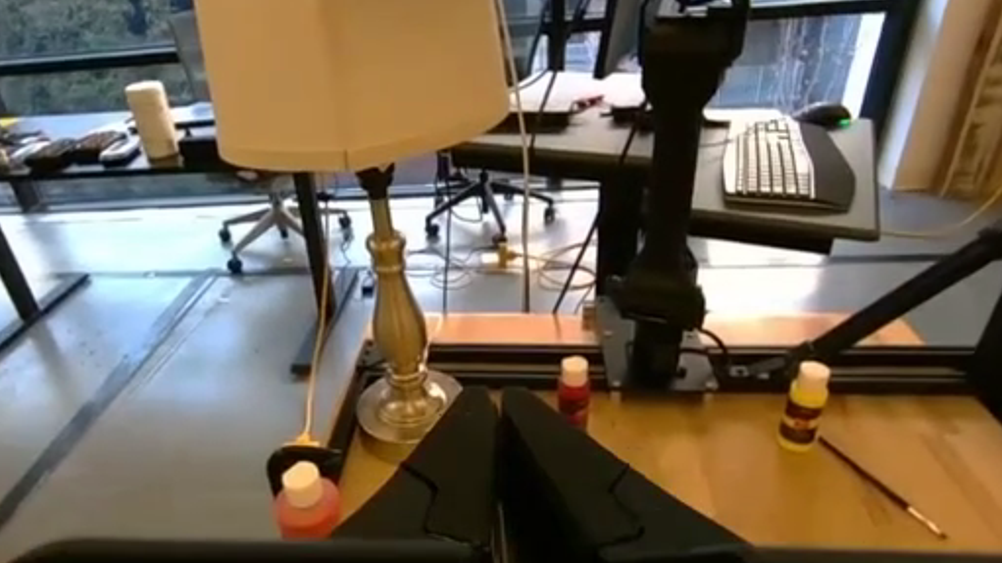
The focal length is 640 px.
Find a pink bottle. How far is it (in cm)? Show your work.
Position in the image: (304, 507)
Opposite edges: (277, 500), (338, 500)
Size in pixels = 338 - 277 = 61 px
True size ≈ 4.6 cm
Depth = focal length × true size / size in pixels = 640 × 4.6 / 61 = 48.3 cm
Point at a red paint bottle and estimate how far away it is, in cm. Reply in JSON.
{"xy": [575, 369], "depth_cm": 67.2}
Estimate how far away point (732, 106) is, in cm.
327.5
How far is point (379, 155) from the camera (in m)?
0.455
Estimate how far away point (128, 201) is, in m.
3.764
